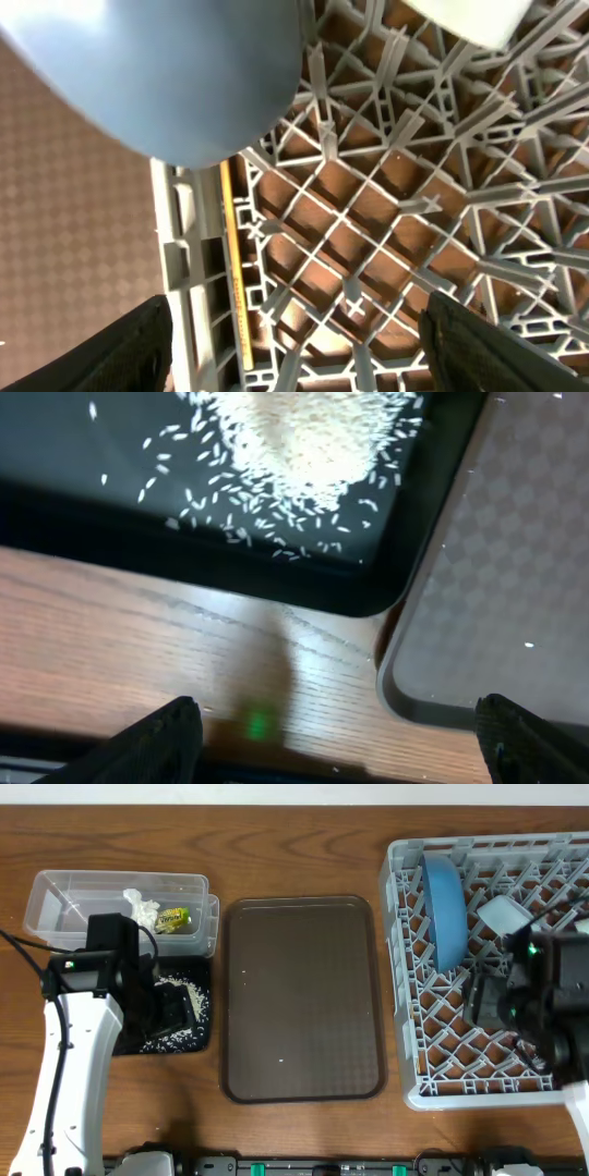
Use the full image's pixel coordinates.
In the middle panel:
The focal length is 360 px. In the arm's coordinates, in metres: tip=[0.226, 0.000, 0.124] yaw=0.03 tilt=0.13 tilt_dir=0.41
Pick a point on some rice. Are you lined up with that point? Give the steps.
Rice: at (300, 447)
Where the gripper would land: (309, 557)
Gap right in the picture ≈ -0.004 m
Gap up in the picture ≈ 0.063 m
Picture right, in the arm's axes = (cos(yaw), sin(yaw)) = (cos(0.03), sin(0.03)) = (1.000, 0.030)
Picture up, in the arm's axes = (-sin(yaw), cos(yaw)) = (-0.030, 1.000)
Move = gap right × picture right + gap up × picture up = -0.004 × (1.000, 0.030) + 0.063 × (-0.030, 1.000) = (-0.006, 0.063) m
Goal = tip + move = (0.226, 0.000) + (-0.006, 0.063) = (0.220, 0.063) m
Distance to move = √((-0.006)² + 0.063²) = 0.063 m
Lined up (within 0.02 m)? 0.063 ≥ 0.02, so no
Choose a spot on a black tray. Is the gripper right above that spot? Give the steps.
Black tray: at (94, 512)
Where the gripper would land: (309, 557)
Gap right in the picture ≈ -0.117 m
Gap up in the picture ≈ 0.030 m
Picture right, in the arm's axes = (cos(yaw), sin(yaw)) = (cos(0.03), sin(0.03)) = (1.000, 0.030)
Picture up, in the arm's axes = (-sin(yaw), cos(yaw)) = (-0.030, 1.000)
Move = gap right × picture right + gap up × picture up = -0.117 × (1.000, 0.030) + 0.030 × (-0.030, 1.000) = (-0.118, 0.026) m
Goal = tip + move = (0.226, 0.000) + (-0.118, 0.026) = (0.108, 0.026) m
Distance to move = √((-0.118)² + 0.026²) = 0.121 m
Lined up (within 0.02 m)? 0.121 ≥ 0.02, so no
